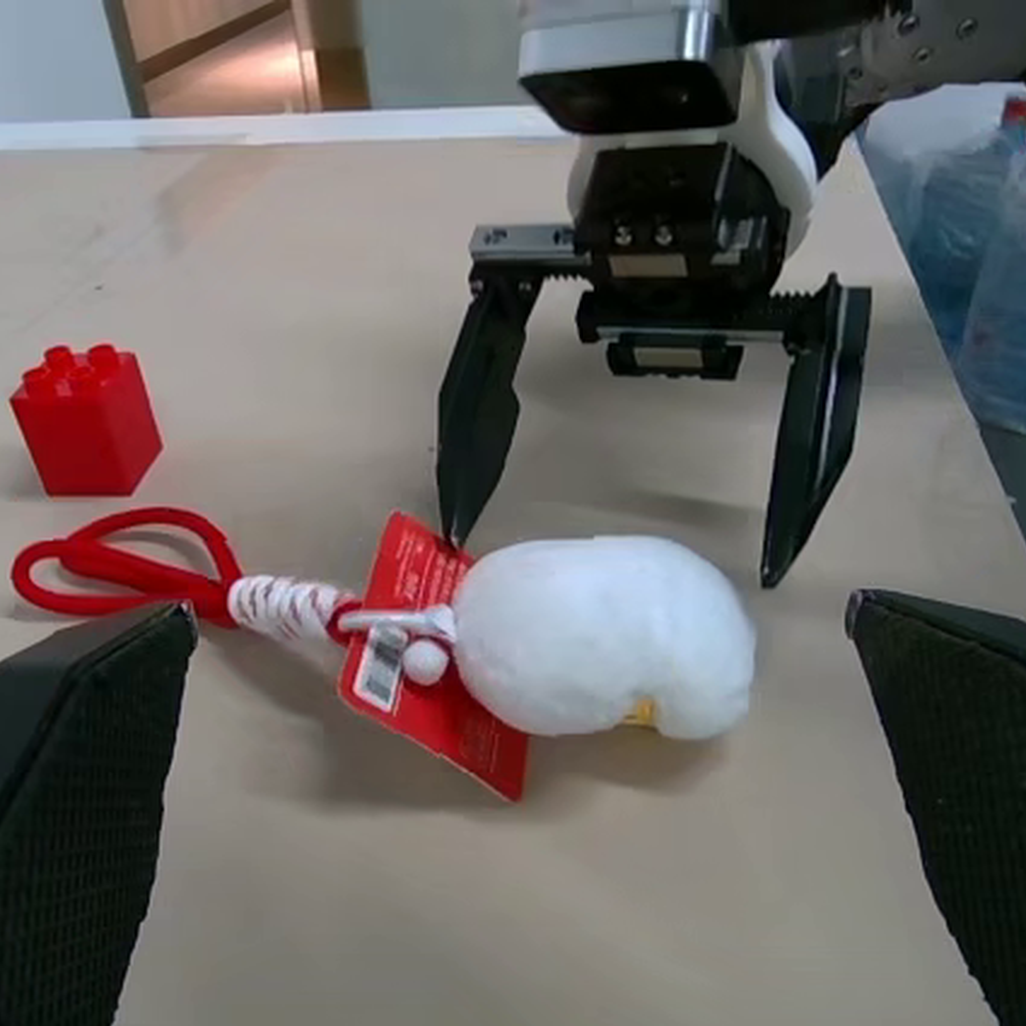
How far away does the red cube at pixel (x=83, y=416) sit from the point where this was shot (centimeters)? roughly 29.3 centimeters
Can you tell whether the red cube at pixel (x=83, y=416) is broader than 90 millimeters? nope
